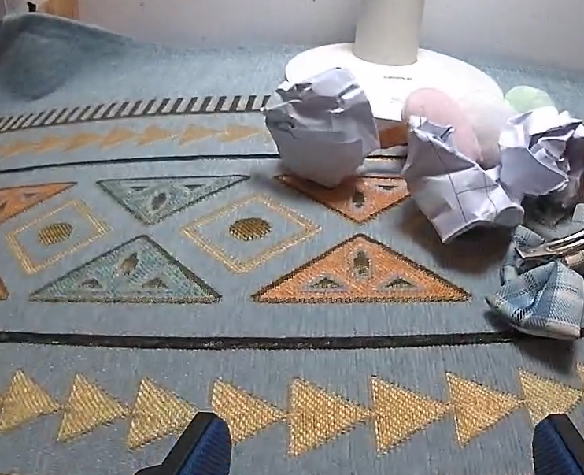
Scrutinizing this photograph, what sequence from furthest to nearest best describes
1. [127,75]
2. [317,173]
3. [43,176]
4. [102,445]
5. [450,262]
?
[127,75], [43,176], [317,173], [450,262], [102,445]

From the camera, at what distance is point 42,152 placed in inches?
11.15

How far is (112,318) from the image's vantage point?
0.177 metres

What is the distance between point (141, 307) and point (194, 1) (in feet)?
1.018

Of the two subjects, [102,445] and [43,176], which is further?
[43,176]

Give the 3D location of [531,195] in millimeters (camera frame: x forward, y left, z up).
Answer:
(211, -113, 22)

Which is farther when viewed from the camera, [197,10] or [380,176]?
[197,10]

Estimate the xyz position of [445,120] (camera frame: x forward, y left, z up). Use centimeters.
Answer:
(23.6, -7.7, 6.2)

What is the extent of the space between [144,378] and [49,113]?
26.1cm

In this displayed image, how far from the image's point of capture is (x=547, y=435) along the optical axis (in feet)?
0.303

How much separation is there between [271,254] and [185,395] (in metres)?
0.074

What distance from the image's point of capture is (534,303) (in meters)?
0.162

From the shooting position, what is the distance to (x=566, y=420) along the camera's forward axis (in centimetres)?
9.3

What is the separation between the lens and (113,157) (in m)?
0.271

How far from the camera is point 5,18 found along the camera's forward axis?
0.296 meters

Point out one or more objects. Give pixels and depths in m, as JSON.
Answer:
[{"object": "patterned mat", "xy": [147, 365], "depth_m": 0.160}]

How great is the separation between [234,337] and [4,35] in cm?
31.8

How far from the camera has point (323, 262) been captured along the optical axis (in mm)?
199
